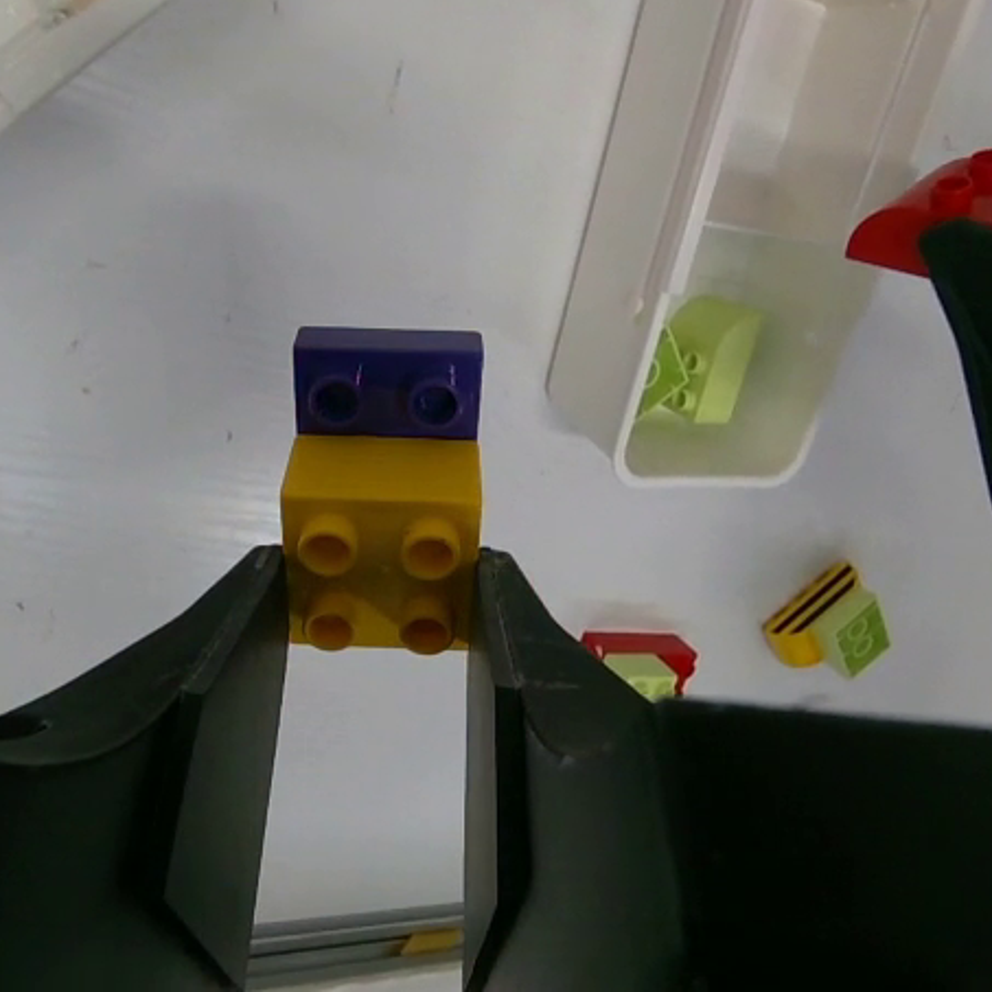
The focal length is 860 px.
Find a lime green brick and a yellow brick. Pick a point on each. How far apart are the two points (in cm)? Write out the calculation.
Lime green brick: pixel (855, 640), depth ≈ 45.7 cm
Yellow brick: pixel (382, 511), depth ≈ 13.3 cm
Gap in the image plane ≈ 26.2 cm
Depth gap = 45.7 - 13.3 = 32.4 cm
Total distance = sqrt(gap in the image plane^2 + depth gap^2) = sqrt(26.2^2 + 32.4^2) = 41.7 cm
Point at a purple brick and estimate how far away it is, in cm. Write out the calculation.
Position in the image: (366, 379)
Edges: (297, 380), (481, 385)
Apparent size = sqrt((481 - 297)^2 + (385 - 380)^2) = 184 px
Physical size ≈ 3.0 cm
Depth = focal length * physical size / apparent size = 860 * 3.0 / 184 = 14.0 cm
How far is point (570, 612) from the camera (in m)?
0.419
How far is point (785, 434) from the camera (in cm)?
35.7
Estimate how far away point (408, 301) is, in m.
0.317
